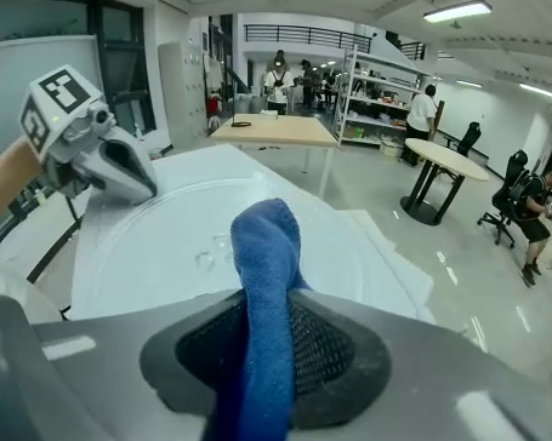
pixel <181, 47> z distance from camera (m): 1.80
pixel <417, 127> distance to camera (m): 2.54
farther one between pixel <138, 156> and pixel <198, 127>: pixel <198, 127>
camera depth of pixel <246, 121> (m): 1.58
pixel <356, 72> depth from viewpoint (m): 2.64
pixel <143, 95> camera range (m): 2.18
